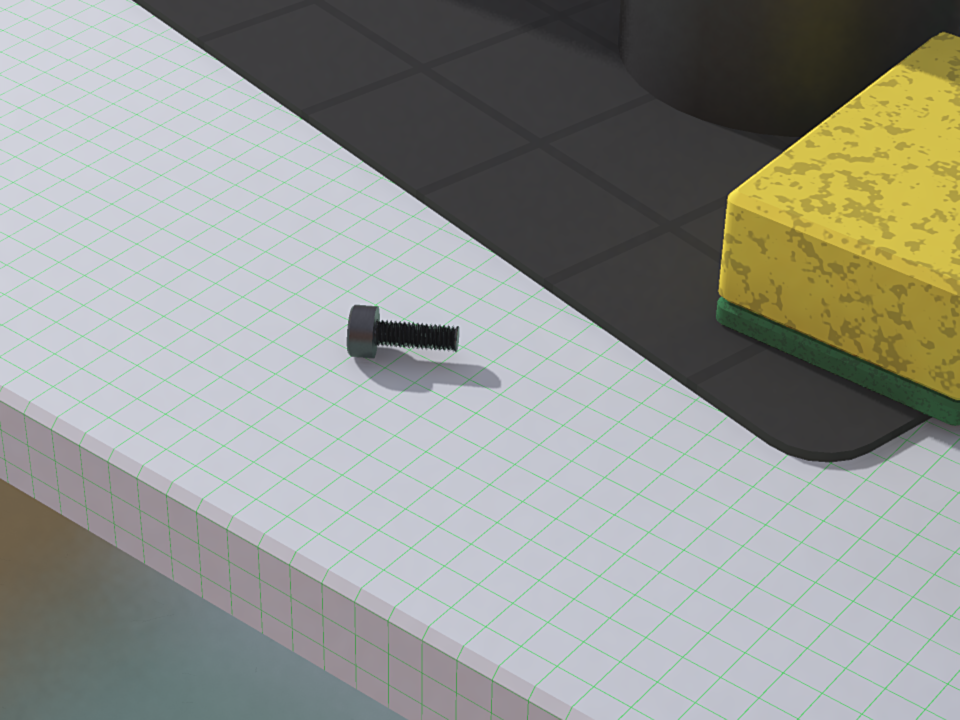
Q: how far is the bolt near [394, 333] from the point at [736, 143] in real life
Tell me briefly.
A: 121 millimeters
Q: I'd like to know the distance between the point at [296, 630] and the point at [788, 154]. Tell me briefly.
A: About 149 millimeters.
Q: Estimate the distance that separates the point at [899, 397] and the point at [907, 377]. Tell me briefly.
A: Best guess: 5 millimeters.
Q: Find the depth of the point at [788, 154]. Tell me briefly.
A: Maybe 498 millimeters.
